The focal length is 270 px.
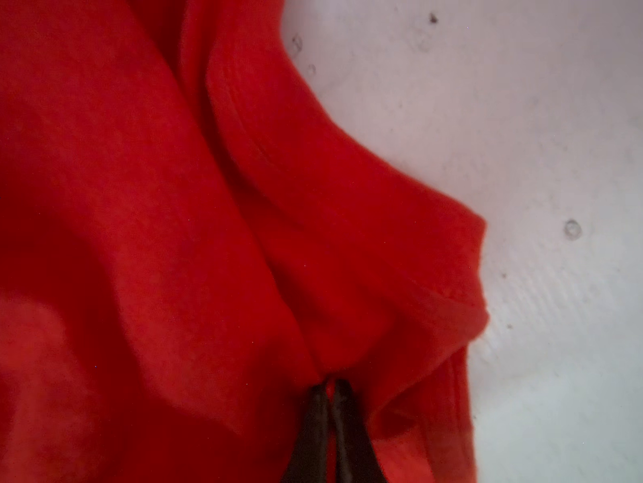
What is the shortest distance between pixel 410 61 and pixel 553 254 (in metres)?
0.071

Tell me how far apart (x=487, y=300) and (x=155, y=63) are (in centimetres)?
11.8

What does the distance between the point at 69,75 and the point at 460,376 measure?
14.0cm

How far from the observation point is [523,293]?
0.280ft

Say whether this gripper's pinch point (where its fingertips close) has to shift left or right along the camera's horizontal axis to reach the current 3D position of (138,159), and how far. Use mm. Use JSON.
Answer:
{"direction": "left", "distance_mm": 52}

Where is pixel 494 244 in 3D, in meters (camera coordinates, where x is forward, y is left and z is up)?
(0.084, -0.055, -0.001)

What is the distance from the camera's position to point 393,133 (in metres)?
0.083

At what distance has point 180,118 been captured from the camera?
0.076 m

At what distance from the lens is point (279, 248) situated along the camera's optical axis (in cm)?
8.6

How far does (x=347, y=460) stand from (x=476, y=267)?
0.060 m

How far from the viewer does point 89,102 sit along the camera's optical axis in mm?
74

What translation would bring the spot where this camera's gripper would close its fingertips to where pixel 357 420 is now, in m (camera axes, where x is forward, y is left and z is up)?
(-0.022, -0.008, 0.005)

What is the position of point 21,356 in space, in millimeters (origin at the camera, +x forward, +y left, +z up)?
(82, 88, -32)

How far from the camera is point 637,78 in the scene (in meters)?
0.072

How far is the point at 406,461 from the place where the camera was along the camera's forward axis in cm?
9.4

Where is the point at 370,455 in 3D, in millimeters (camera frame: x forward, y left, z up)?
(62, -11, -46)

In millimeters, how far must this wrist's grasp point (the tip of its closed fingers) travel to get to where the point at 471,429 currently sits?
51

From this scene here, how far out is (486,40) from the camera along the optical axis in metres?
0.076

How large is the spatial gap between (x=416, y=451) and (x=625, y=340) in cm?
7.5

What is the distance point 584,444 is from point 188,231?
14.5 cm

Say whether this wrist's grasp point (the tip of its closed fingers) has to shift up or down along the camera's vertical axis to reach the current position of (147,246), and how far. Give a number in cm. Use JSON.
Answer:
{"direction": "up", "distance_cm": 4.9}

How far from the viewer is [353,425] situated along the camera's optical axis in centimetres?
7.1
